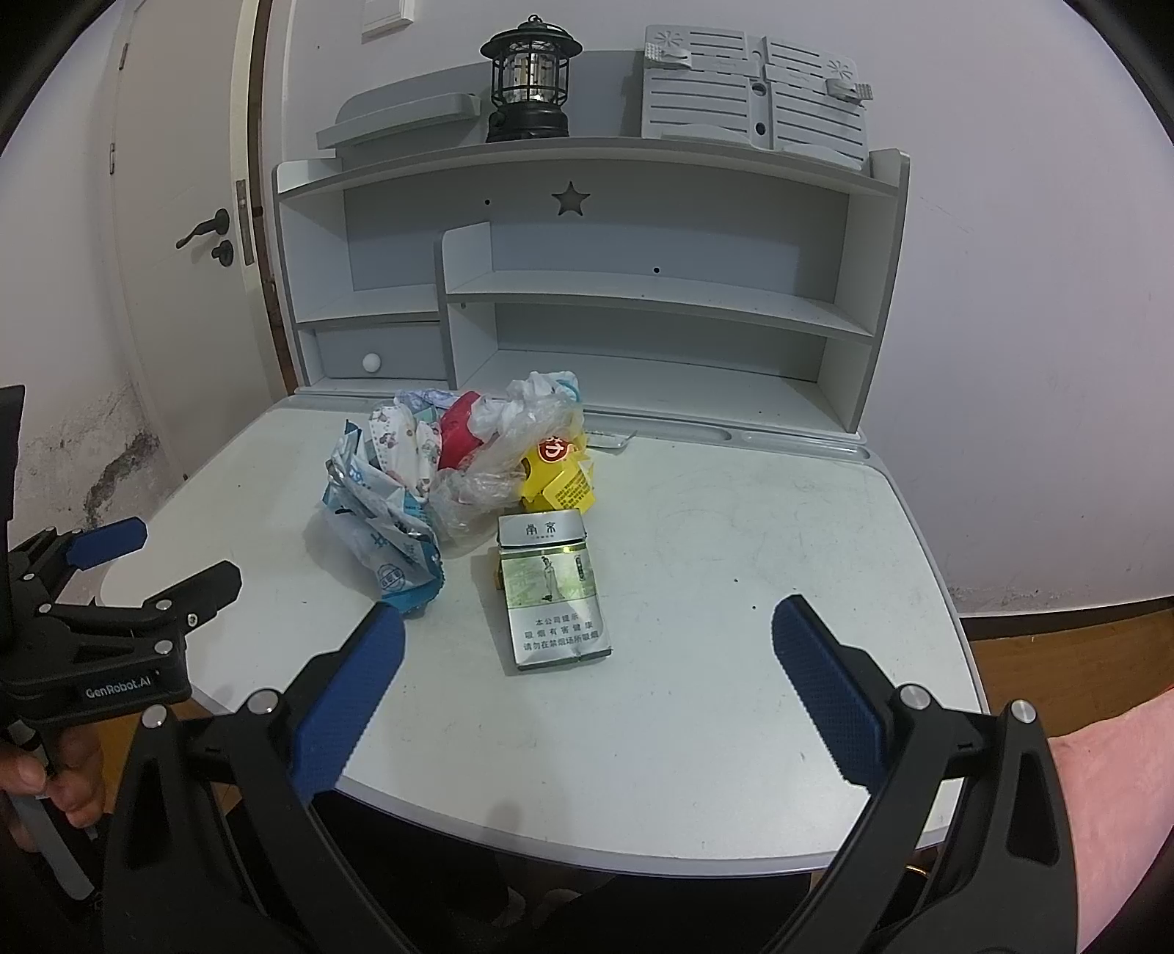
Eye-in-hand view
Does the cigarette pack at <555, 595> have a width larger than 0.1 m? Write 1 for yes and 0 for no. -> 0
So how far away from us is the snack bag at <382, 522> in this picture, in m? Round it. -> About 0.26 m
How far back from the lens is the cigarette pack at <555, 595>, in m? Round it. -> About 0.27 m
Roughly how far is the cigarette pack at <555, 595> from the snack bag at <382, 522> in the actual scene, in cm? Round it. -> About 12 cm
